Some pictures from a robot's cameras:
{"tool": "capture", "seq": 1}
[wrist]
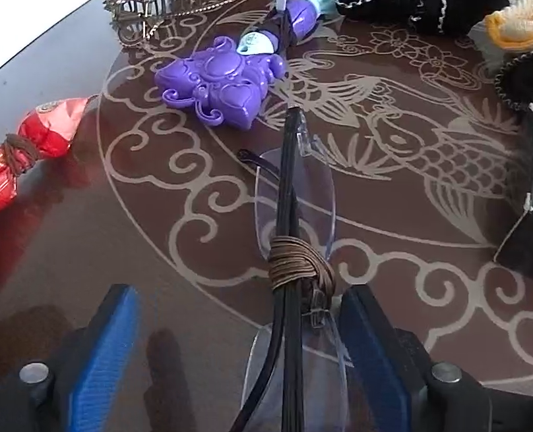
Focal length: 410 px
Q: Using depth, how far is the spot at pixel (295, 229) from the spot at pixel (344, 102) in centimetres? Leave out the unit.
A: 8.0
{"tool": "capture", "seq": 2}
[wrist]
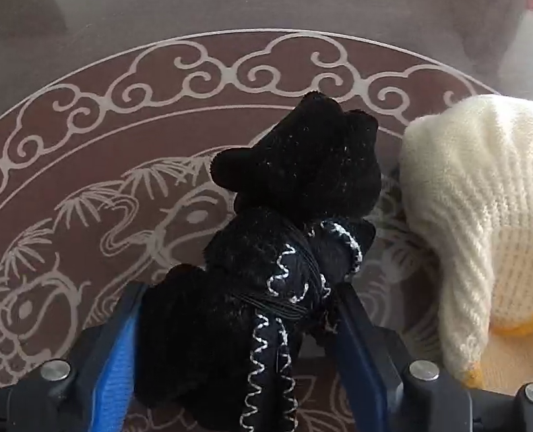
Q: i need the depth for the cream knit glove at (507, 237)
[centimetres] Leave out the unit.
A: 10.0
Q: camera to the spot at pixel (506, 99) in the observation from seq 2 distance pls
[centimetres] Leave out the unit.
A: 12.4
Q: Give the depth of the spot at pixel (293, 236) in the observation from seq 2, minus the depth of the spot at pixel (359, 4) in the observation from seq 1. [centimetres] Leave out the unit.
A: -9.2
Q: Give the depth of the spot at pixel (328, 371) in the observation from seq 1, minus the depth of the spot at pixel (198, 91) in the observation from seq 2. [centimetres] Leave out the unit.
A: -6.9
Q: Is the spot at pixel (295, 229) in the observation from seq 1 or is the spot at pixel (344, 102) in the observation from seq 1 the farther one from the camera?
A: spot at pixel (344, 102) in the observation from seq 1
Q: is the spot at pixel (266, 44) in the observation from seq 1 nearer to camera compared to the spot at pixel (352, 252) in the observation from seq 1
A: no
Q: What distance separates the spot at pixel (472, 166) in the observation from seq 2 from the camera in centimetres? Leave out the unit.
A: 11.1
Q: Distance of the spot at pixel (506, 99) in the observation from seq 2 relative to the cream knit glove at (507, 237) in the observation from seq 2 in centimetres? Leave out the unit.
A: 5.6
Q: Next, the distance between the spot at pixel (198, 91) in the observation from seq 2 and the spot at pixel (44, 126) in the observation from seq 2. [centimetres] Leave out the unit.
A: 8.2
